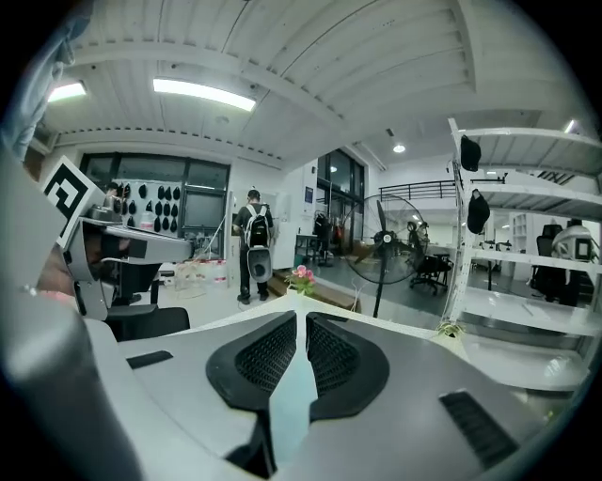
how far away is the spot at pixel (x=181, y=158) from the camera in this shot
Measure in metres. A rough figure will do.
2.2
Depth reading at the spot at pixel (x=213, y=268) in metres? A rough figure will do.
2.2
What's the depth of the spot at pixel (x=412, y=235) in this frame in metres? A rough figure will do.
1.1
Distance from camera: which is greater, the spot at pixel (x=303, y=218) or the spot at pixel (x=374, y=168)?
spot at pixel (x=374, y=168)
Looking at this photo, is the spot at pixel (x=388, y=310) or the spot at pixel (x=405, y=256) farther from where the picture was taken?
spot at pixel (x=388, y=310)
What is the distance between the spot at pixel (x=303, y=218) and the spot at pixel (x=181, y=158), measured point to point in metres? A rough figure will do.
3.3
